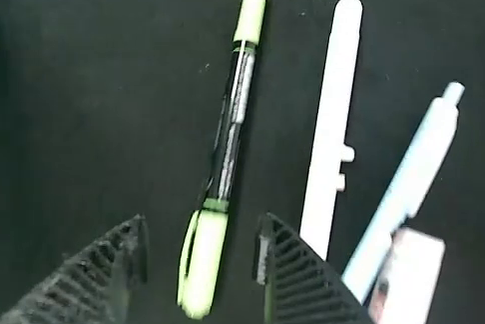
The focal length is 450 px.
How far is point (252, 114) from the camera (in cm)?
19.7
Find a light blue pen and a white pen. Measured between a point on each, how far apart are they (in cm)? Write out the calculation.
Light blue pen: at (404, 188), depth ≈ 19.0 cm
White pen: at (330, 129), depth ≈ 19.2 cm
Offset in the image plane ≈ 3.9 cm
Depth offset = 19.2 - 19.0 = 0.2 cm
Straight-line distance = √(offset in the image plane² + depth offset²) = √(3.9² + 0.2²) = 3.9 cm
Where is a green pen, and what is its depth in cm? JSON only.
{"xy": [224, 178], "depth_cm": 19.1}
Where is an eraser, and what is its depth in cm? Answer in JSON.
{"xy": [400, 283], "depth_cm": 17.9}
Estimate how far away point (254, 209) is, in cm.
19.5
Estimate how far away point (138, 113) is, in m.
0.196
